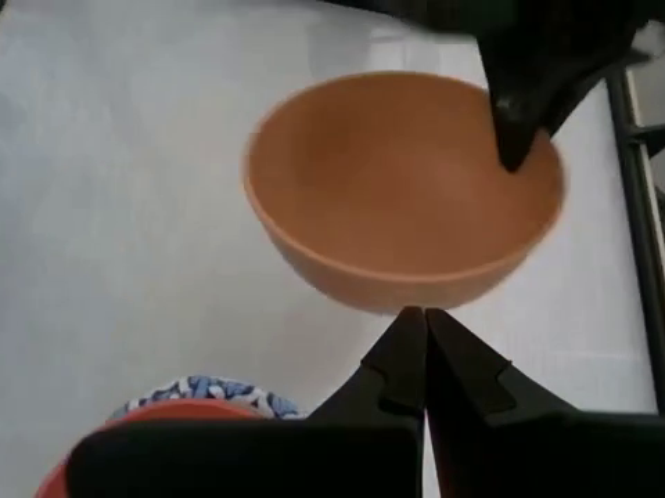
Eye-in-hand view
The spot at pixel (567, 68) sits 21 cm from the camera.
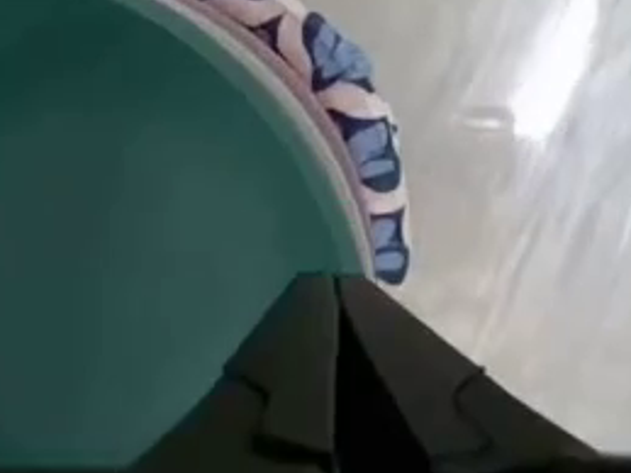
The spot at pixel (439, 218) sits 27 cm from the camera.
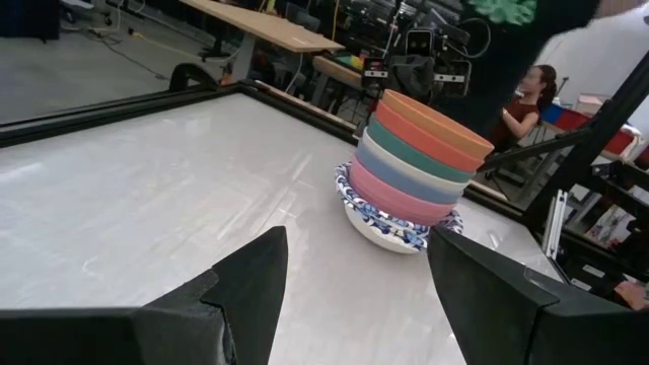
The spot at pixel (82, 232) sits 27 cm from the camera.
